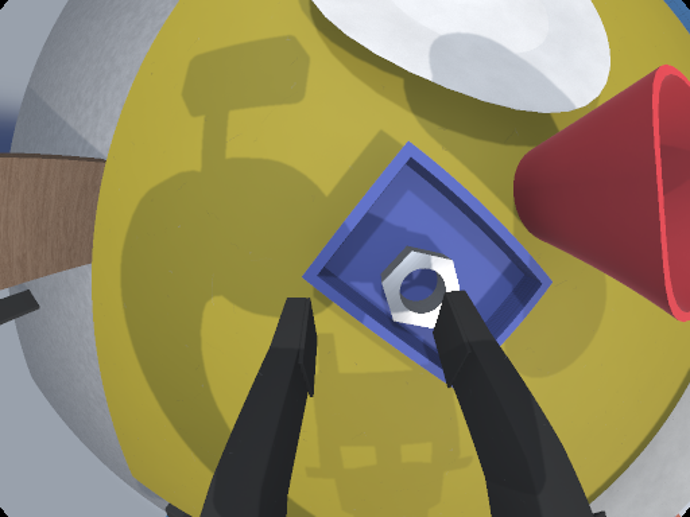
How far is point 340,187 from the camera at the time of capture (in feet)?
0.41

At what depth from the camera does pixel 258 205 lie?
131mm

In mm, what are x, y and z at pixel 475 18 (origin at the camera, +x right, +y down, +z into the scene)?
(75, -138, 94)

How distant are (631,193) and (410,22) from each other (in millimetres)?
132

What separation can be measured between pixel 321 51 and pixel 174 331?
7.87 inches

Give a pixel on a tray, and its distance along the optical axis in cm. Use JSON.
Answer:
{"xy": [434, 230], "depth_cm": 12.1}

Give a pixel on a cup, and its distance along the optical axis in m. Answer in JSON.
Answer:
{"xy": [604, 195], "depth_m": 0.046}

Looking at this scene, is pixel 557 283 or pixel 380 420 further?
pixel 380 420

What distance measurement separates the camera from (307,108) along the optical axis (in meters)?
0.12

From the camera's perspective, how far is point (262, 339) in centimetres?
14.6

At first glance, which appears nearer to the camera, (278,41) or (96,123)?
(278,41)

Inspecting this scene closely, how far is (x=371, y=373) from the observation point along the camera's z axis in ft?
0.47

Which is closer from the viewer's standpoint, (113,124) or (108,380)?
(108,380)

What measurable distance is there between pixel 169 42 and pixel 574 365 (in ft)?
1.24

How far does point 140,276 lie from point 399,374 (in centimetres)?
18.6

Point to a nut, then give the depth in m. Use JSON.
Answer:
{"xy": [427, 304], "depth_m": 0.119}

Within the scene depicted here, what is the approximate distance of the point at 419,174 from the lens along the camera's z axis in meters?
0.12

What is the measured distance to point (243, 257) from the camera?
0.14 meters

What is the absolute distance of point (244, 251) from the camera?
0.449 feet

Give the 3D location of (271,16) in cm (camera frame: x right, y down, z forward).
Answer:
(-4.5, -14.8, 10.9)
